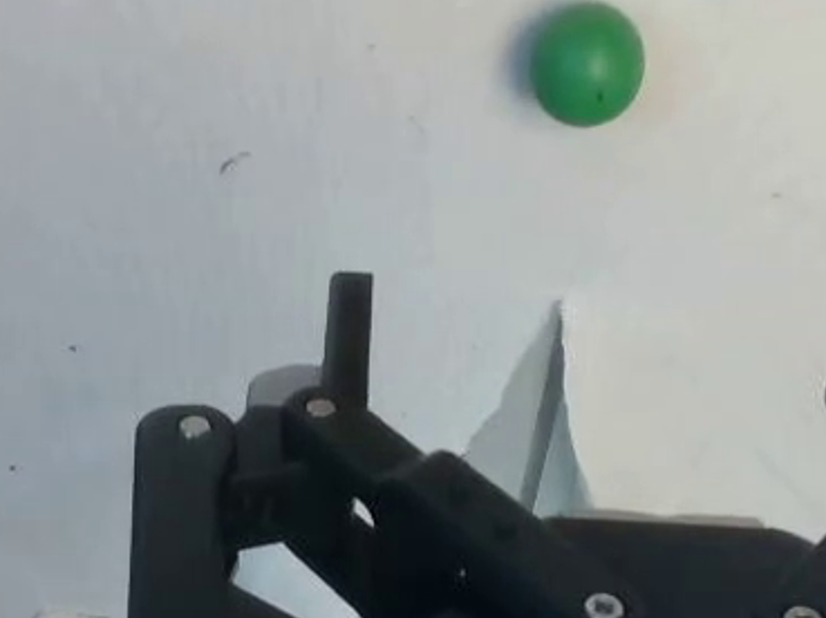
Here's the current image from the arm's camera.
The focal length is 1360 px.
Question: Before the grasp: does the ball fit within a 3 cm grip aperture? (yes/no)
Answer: no

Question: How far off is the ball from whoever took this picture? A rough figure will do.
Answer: approximately 49 cm

